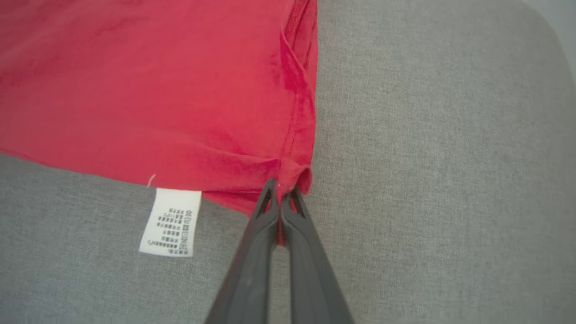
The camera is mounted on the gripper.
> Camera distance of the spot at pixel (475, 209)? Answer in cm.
16.8
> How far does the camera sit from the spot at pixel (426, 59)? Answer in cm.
20.3
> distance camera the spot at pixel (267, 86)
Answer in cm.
18.2
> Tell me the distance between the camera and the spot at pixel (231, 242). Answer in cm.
15.6
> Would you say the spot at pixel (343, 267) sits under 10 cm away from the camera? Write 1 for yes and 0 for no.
0
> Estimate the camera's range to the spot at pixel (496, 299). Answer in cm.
15.5
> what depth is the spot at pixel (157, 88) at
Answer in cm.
17.8
